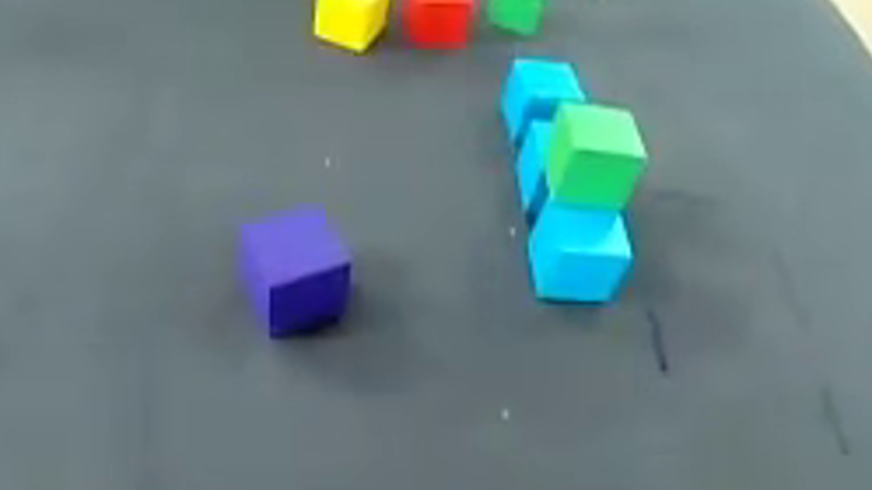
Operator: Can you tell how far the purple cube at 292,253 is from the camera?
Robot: 9.7 inches
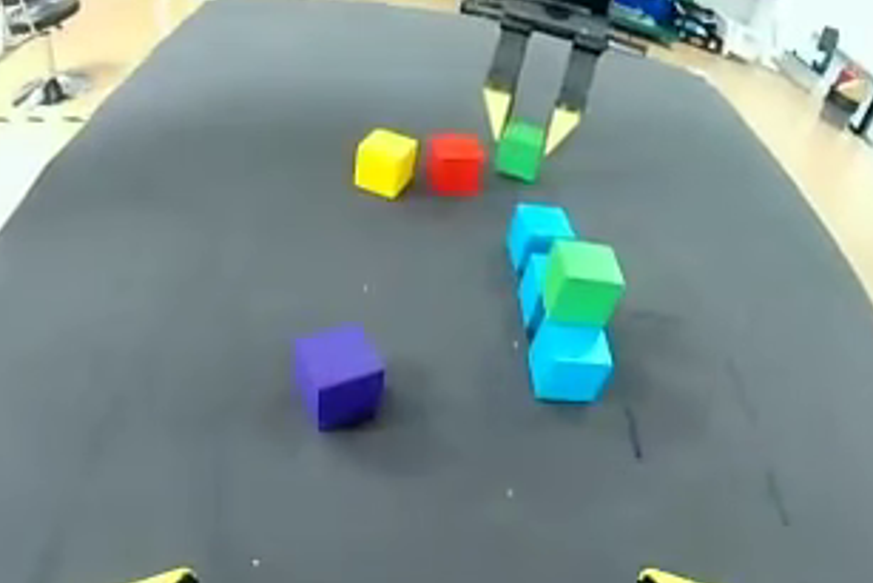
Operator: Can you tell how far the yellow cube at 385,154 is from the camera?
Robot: 14.2 inches
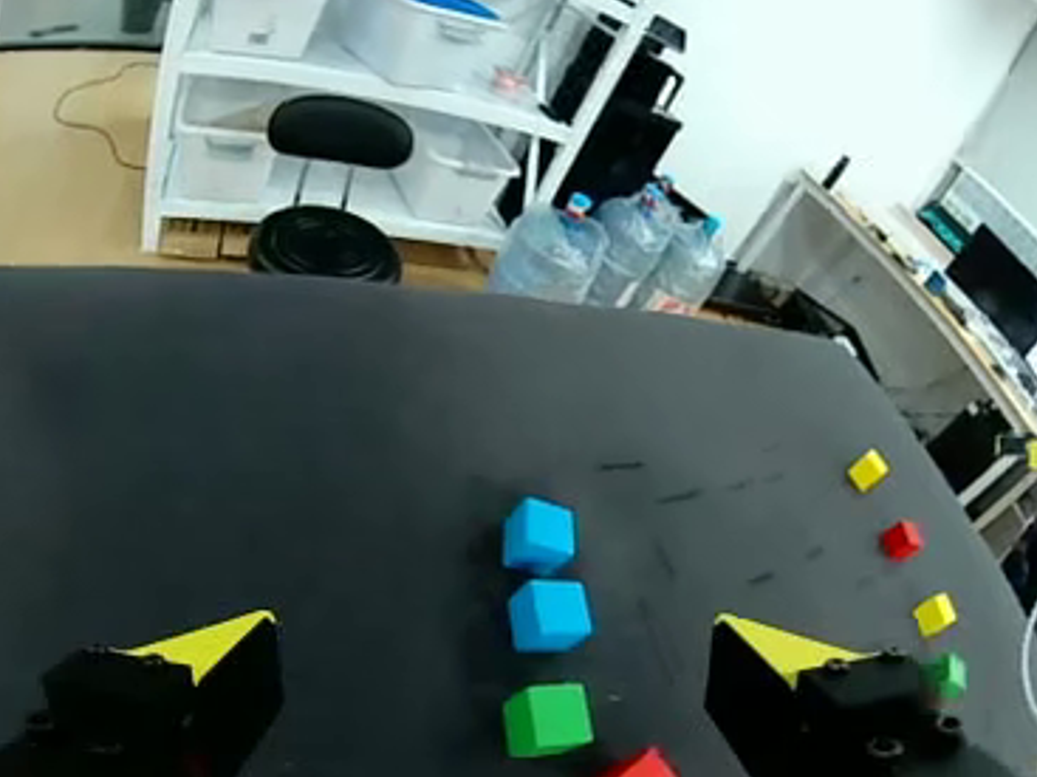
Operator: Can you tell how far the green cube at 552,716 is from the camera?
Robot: 9.6 inches
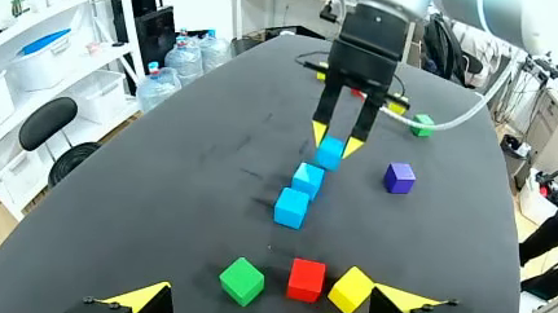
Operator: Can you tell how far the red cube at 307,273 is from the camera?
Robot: 9.4 inches
